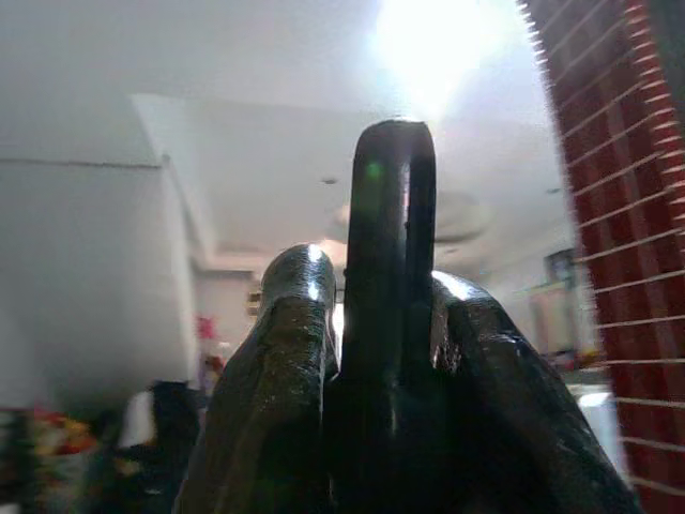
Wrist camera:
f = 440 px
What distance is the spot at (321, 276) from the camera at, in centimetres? 8.6 cm.
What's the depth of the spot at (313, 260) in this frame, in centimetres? Maybe 9.2 cm.
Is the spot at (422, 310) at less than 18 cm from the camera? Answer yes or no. yes
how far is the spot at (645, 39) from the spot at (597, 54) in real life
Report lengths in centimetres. The distance is about 6.2 cm.
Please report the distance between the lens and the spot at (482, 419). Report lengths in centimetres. Approximately 6.0 cm.
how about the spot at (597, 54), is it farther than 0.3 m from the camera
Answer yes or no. yes
